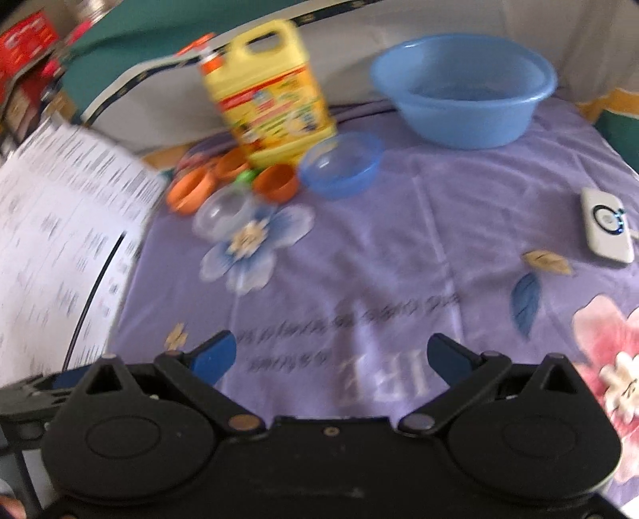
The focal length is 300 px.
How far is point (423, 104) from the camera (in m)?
0.283
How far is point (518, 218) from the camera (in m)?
0.262
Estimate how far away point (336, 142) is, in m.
0.378
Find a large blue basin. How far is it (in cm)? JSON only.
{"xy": [463, 87], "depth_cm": 41.8}
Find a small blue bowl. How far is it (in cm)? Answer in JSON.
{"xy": [339, 163], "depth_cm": 40.2}
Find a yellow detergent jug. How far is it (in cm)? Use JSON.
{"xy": [271, 96], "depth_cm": 35.9}
